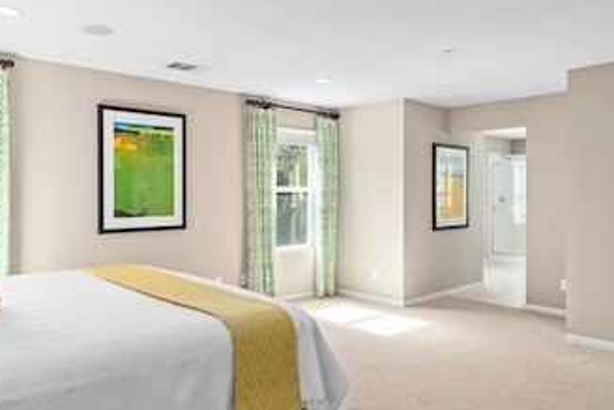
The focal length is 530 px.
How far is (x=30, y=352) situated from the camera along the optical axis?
72.0 inches

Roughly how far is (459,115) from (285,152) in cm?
227

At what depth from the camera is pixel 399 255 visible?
623 centimetres

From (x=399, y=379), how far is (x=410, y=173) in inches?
118

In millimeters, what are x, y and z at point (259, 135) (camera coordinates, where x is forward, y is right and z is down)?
(5756, -544, -753)

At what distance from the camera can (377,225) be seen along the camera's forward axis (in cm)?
647

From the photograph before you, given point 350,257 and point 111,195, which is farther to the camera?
point 350,257

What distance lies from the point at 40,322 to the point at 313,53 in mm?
2853

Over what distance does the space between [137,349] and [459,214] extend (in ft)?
19.1

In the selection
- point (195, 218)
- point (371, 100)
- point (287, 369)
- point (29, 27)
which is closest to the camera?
point (287, 369)

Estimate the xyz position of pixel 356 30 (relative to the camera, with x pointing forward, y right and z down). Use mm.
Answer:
(3635, 316, -1172)

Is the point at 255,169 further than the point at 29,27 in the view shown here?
Yes

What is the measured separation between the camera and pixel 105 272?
3.54 metres

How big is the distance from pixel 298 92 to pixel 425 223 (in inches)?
89.2

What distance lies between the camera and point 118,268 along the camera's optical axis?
3662 millimetres

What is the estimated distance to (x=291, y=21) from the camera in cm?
339

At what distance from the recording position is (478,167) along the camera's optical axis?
297 inches

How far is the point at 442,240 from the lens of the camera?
6.89 m

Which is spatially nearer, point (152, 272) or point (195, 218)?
point (152, 272)

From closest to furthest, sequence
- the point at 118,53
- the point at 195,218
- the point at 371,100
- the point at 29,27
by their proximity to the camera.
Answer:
the point at 29,27, the point at 118,53, the point at 195,218, the point at 371,100

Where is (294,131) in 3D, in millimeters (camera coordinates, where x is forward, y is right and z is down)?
(6391, -175, -875)

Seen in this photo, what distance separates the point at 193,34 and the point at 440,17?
1.62m

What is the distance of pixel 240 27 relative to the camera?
347 cm
